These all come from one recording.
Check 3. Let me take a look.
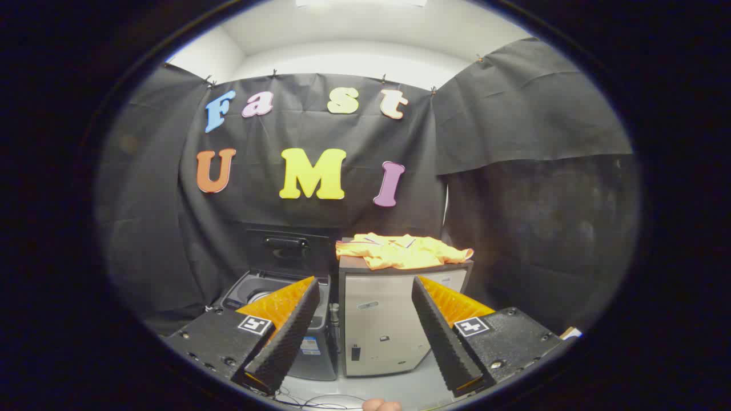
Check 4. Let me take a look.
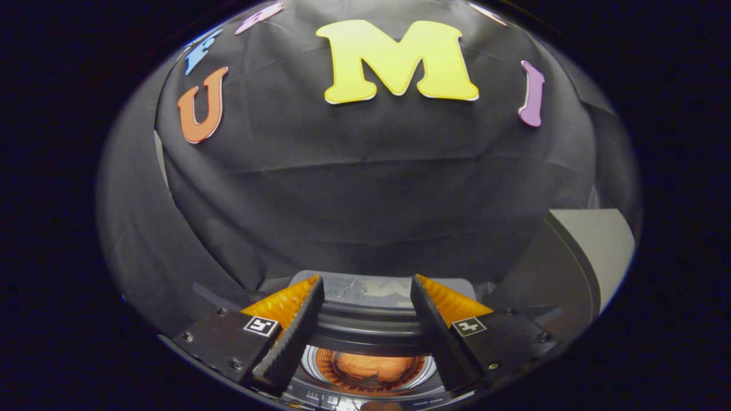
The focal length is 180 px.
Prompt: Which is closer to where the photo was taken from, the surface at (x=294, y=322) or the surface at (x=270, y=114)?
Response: the surface at (x=294, y=322)

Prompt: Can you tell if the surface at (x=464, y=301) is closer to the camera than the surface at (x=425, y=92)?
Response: yes

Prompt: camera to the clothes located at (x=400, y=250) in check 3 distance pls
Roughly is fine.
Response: 557 millimeters

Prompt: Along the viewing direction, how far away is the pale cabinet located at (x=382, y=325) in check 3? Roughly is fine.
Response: 440 millimeters

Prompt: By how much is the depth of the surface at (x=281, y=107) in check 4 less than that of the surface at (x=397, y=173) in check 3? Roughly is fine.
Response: 702 millimeters

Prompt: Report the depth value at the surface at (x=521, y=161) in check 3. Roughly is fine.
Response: 533 millimeters

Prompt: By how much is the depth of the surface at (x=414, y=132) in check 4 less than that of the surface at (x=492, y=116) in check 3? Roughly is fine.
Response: 206 millimeters

